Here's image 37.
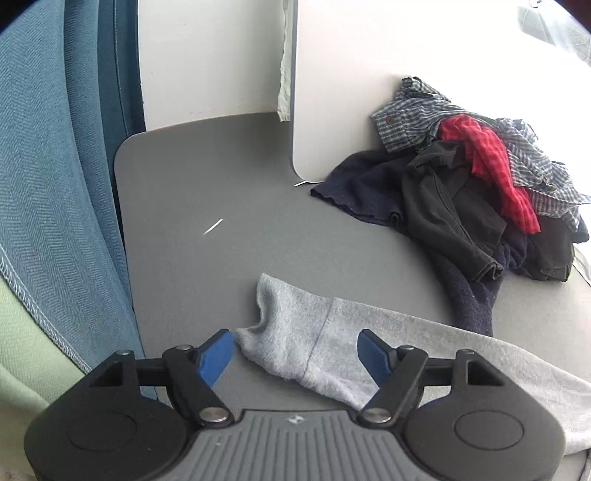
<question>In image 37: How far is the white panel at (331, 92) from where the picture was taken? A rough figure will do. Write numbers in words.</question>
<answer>thirteen inches</answer>
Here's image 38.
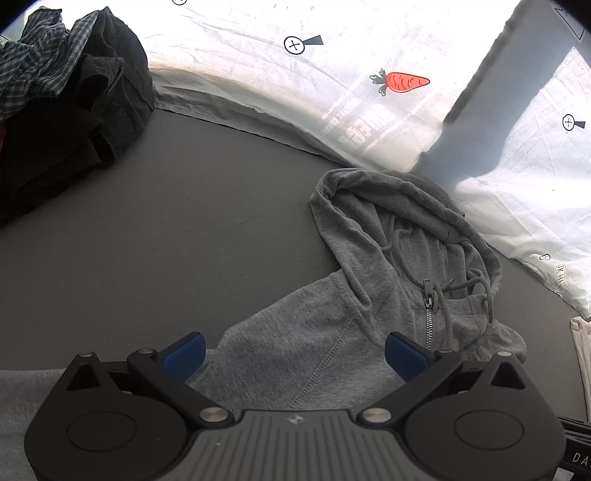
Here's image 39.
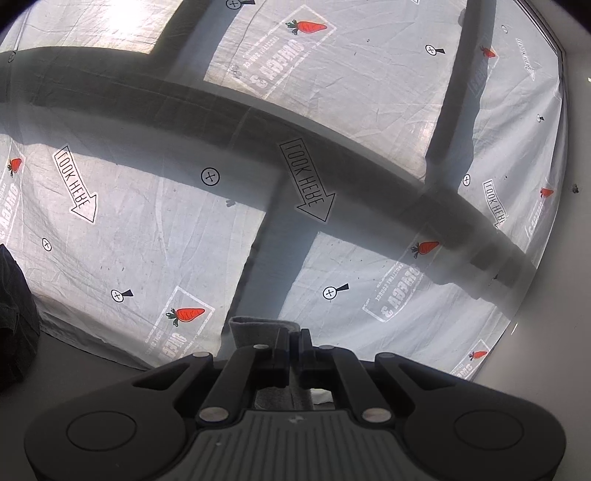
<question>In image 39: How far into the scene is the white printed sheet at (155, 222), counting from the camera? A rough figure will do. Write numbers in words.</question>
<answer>sixteen inches</answer>
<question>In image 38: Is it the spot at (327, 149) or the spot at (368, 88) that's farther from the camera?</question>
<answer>the spot at (327, 149)</answer>
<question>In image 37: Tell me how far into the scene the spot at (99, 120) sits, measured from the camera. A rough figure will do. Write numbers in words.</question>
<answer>six inches</answer>
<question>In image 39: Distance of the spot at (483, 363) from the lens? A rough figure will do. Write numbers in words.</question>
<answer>thirty inches</answer>
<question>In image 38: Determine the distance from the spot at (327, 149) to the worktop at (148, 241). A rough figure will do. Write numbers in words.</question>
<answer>ten inches</answer>
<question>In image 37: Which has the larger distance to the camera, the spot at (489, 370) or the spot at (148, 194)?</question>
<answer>the spot at (148, 194)</answer>
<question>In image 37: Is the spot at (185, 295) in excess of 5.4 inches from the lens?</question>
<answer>yep</answer>
